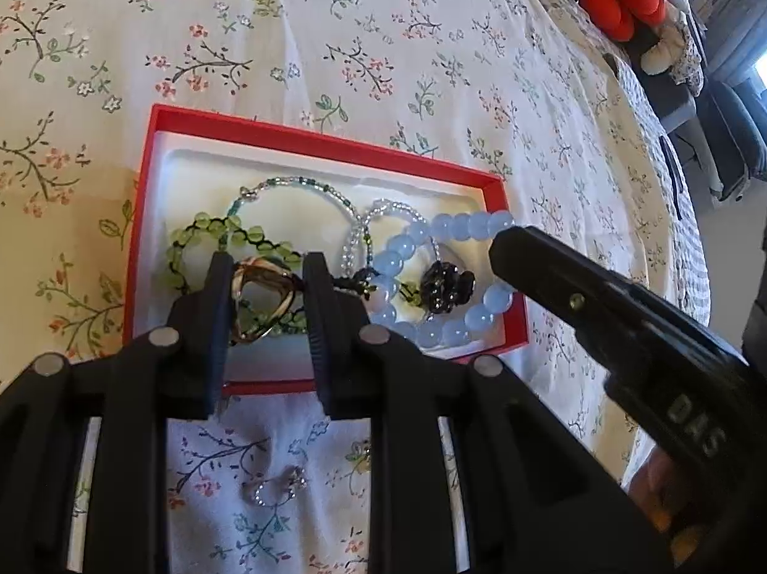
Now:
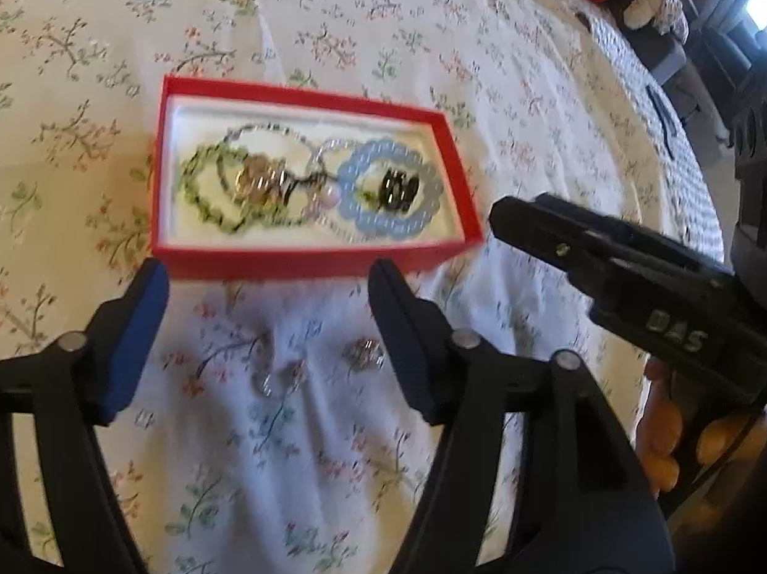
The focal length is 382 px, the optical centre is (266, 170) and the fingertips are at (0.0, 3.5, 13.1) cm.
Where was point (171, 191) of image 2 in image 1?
[153, 266]
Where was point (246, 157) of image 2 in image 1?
[261, 242]
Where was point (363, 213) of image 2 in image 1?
[405, 322]
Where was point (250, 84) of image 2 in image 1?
[269, 125]
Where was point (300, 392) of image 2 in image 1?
[297, 498]
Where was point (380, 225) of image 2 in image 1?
[424, 336]
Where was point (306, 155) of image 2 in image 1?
[337, 222]
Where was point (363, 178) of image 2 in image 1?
[404, 271]
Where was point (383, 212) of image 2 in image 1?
[428, 319]
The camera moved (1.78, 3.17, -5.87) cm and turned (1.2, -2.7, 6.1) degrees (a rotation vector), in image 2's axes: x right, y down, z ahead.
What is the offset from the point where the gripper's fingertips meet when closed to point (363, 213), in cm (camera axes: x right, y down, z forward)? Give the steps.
Match in image 1: (405, 322)
Lens distortion: too large to triangulate
Estimated depth ≈ 19.7 cm
Right of the camera ≈ 5.2 cm
Down from the camera ≈ 2.3 cm
Offset = (right, down, depth) - fingertips = (5.2, 2.3, 19.7) - (0.0, 3.5, 13.1) = (5.2, -1.2, 6.6) cm
Would the fingertips close on that exact spot? no
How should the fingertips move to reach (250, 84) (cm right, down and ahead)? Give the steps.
Match in image 1: (269, 125)
Lens distortion: small
Corrected for the turn = (269, 125) rotated by (-1.2, 2.7, -6.1) degrees = (283, 132)
Shift in y = 132 - 84 = 48 px
Pixels from centre = 132 - 170 = -38 px
Depth = (focal length × move down - pixels from centre × move ahead) / shift = (382 × 3.17 - (-38) × (-5.87)) / 48 = (1210.94 - 223.06) / 48 = 987.88 / 48 = 20.6 cm
Right of the camera = (x - centre x) × depth / focal length = (250 - 266) × 20.6 / 382 = -0.9 cm
Down from the camera = (y - centre y) × depth / focal length = (84 - 170) × 20.6 / 382 = -4.6 cm
Offset = (right, down, depth) - fingertips = (-0.9, -4.6, 20.6) - (0.0, 3.5, 13.1) = (-0.9, -8.1, 7.5) cm
Would the fingertips close on that exact spot? no
